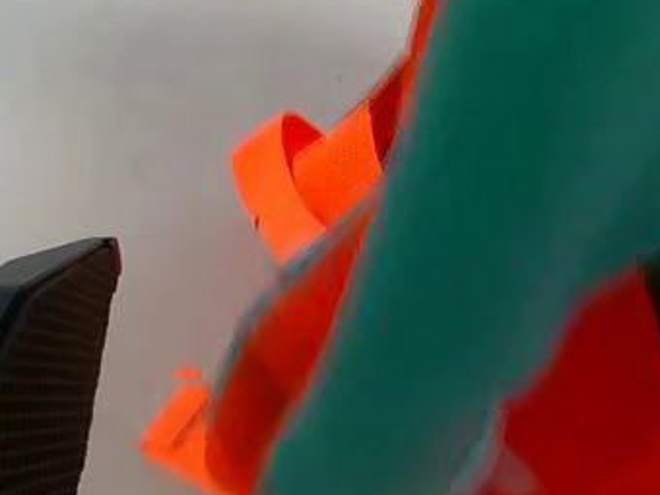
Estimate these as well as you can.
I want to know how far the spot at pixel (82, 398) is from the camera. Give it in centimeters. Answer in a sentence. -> The distance from the camera to the spot at pixel (82, 398) is 9.0 cm.
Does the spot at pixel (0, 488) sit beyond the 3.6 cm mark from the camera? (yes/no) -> Yes.
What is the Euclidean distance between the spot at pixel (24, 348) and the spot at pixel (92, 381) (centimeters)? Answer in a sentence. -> Between the spot at pixel (24, 348) and the spot at pixel (92, 381), the distance is 2.4 cm.
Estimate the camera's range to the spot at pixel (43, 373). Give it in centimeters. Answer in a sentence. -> The spot at pixel (43, 373) appears at a camera distance of 7.6 cm.
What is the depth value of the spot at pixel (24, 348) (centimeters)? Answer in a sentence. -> Measured from the camera, the spot at pixel (24, 348) is 7.1 cm away.
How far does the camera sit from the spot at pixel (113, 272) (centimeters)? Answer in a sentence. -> The spot at pixel (113, 272) is at a depth of 10.2 cm.
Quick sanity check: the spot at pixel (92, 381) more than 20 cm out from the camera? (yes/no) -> No.
